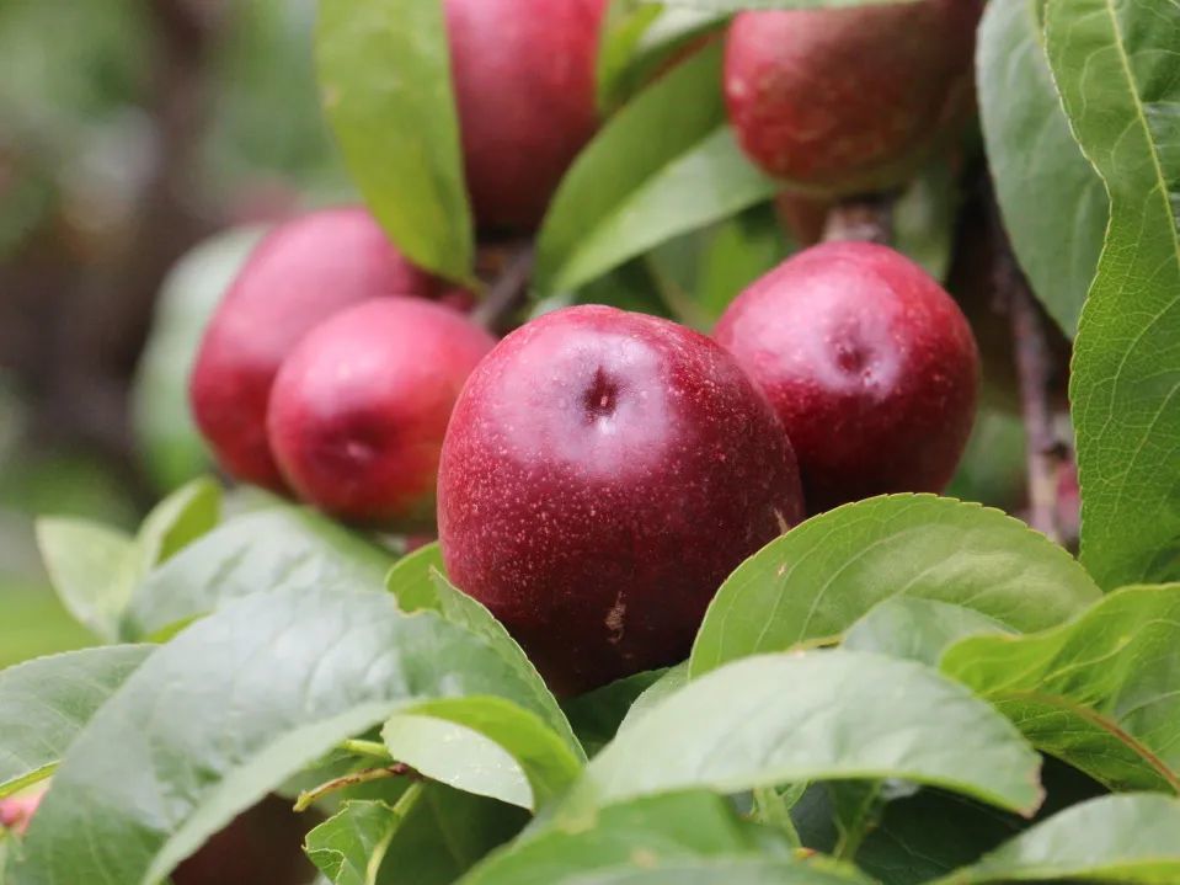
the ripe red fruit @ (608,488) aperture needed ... 5.7 cm.
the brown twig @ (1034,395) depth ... 48.4 cm.
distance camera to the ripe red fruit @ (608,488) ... 36.8 cm.
